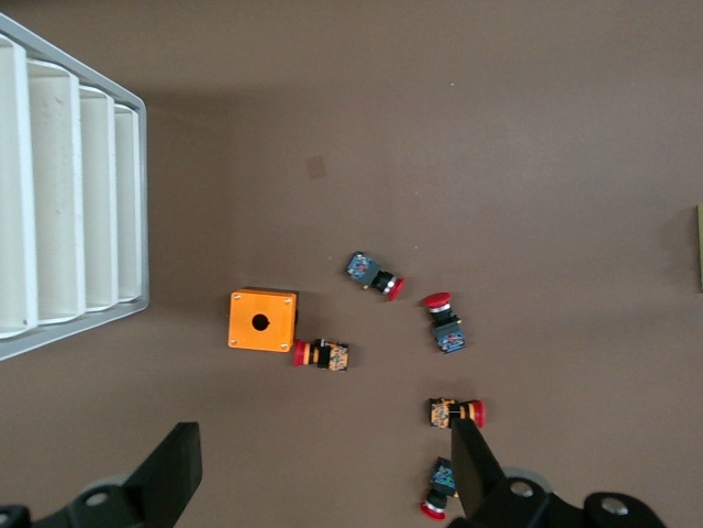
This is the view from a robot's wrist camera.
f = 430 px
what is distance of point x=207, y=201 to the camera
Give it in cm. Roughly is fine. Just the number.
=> 59
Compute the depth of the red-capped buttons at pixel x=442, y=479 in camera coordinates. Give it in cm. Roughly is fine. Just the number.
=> 60
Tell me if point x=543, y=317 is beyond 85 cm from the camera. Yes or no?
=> no
